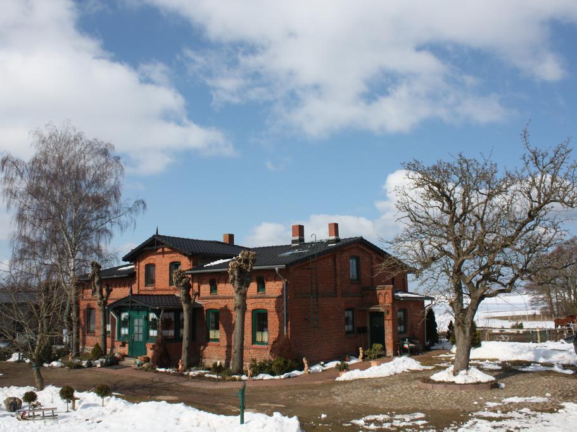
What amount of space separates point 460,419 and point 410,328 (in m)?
16.2

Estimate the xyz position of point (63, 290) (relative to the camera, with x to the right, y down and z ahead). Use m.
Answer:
(-12.77, 4.20, 27.13)

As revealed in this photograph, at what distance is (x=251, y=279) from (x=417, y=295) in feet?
38.9

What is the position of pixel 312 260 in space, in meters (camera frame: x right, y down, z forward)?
(1.19, 2.21, 24.11)

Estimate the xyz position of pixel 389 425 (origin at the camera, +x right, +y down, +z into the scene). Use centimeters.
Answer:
(253, 527, 1217)

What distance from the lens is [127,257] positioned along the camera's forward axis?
2986 centimetres

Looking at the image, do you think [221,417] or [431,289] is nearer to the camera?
[221,417]

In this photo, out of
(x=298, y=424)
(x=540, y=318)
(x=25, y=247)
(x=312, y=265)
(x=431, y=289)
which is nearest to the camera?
(x=298, y=424)

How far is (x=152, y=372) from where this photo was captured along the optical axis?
76.1 ft

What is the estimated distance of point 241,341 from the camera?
71.2 feet

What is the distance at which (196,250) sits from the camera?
27.4 metres

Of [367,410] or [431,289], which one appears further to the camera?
[431,289]

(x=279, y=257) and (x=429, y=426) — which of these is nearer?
(x=429, y=426)

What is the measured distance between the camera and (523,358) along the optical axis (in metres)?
22.9

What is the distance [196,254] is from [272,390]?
10.8 meters

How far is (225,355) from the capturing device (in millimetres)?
23534

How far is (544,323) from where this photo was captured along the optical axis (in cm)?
4695

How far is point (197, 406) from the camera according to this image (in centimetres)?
1513

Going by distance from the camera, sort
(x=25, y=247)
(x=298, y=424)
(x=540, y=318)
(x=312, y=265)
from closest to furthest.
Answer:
(x=298, y=424) → (x=312, y=265) → (x=25, y=247) → (x=540, y=318)

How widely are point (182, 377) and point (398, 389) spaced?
32.3 ft

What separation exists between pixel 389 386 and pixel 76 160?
22.8 metres

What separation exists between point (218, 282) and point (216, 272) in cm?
57

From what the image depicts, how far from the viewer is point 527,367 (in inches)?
810
